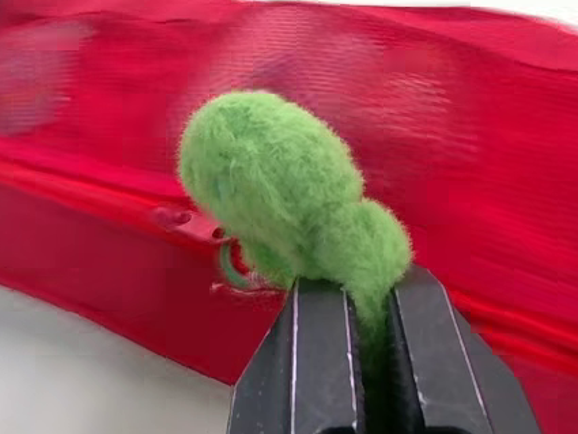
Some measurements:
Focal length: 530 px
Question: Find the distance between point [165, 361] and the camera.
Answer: 153 mm.

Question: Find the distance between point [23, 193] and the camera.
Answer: 179 mm.

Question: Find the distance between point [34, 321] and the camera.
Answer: 171 mm.

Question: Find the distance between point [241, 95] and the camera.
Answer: 89 mm.

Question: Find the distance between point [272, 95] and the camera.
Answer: 91 mm.

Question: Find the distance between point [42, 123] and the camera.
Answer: 211 mm.

